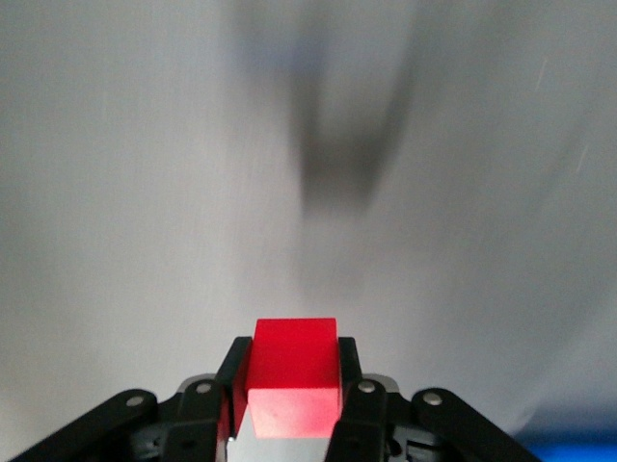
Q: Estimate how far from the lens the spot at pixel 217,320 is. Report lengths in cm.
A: 27.4 centimeters
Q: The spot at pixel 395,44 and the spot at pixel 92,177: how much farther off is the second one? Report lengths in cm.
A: 3.7 centimeters
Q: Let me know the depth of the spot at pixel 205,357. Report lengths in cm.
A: 30.0 centimeters
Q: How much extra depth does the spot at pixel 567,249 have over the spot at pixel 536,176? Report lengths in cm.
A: 3.2 centimeters
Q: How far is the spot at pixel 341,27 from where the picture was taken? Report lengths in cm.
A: 16.1 centimeters
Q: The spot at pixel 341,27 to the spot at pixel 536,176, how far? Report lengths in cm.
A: 13.4 centimeters
